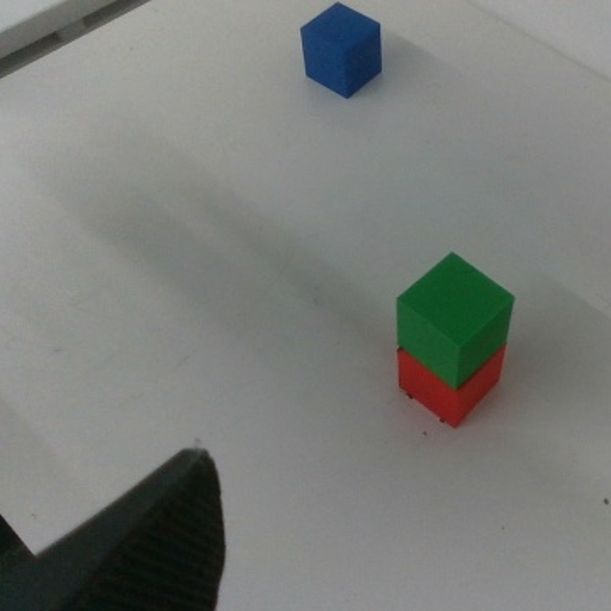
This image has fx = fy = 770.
Determine whether the green cube at <454, 306> is narrower than 4 inches.
Options: Yes | No
Yes
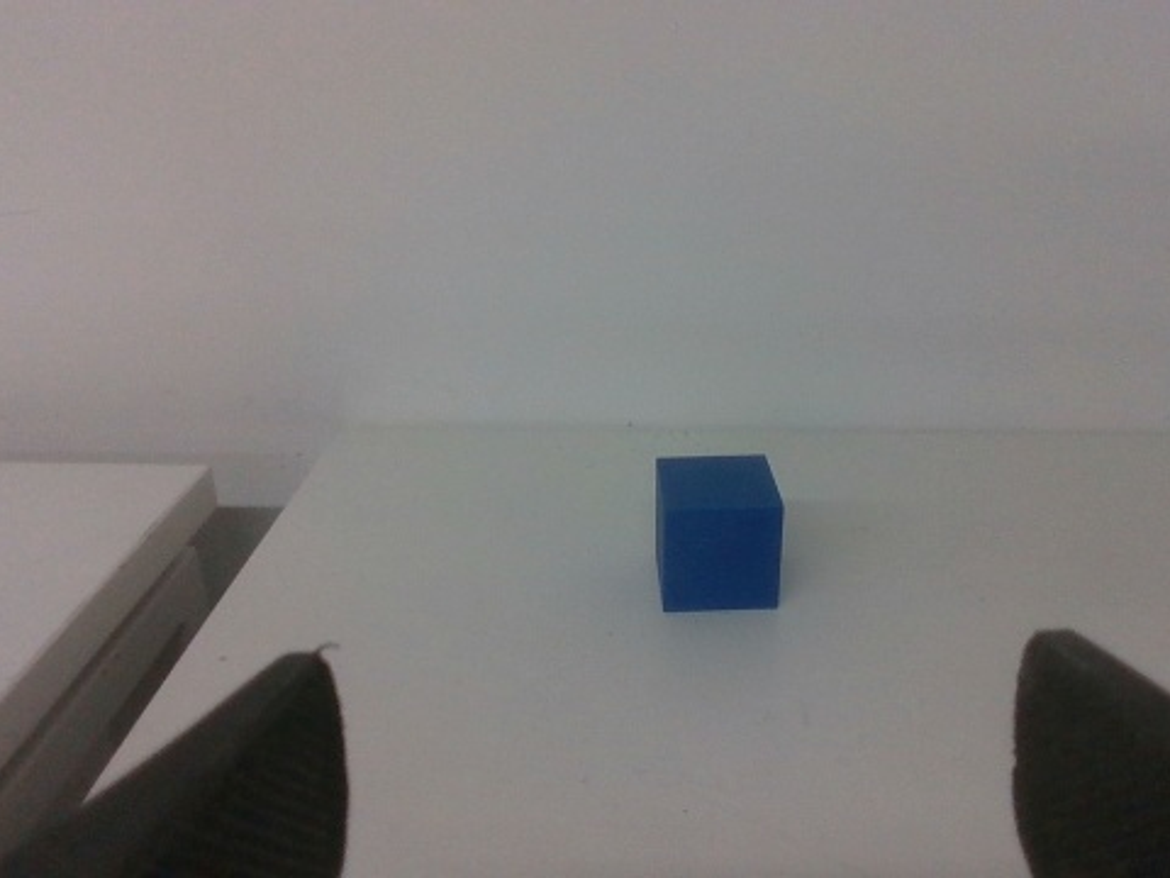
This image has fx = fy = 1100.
Determine whether the blue cube at <717, 491> is narrower than 1 inch.
Options: No | Yes
No
